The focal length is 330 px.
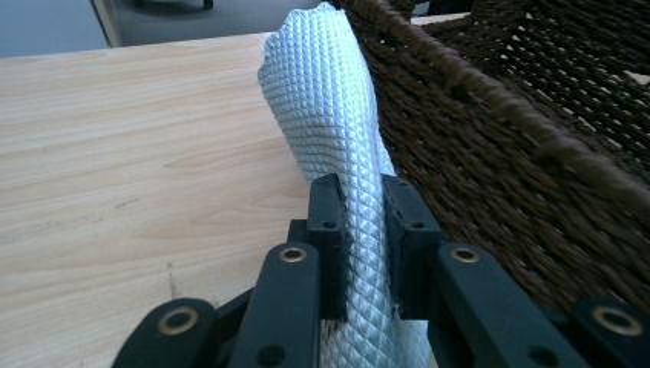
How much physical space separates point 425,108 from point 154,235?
17.5cm

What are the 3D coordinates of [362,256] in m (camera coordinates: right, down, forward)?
(0.009, 0.018, 0.084)

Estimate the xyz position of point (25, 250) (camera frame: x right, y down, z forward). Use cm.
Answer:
(-17.1, 3.8, 18.8)

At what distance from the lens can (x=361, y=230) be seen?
87 mm

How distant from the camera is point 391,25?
170 millimetres

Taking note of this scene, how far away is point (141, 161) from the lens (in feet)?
0.791

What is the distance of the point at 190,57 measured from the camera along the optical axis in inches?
13.34

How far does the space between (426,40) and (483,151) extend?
0.057 m

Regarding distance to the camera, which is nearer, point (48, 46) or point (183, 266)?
point (183, 266)

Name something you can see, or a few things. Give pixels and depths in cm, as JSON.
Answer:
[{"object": "cloth", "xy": [338, 131], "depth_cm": 9.7}]

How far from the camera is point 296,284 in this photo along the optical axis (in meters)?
0.062

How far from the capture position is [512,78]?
1.180ft

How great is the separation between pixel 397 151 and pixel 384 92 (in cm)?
3.8

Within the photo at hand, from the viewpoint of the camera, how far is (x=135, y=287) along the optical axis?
182 mm

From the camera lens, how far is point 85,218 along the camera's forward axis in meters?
0.206

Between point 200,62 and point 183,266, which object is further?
point 200,62

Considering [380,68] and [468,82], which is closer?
[468,82]

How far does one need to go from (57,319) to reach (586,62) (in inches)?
17.33
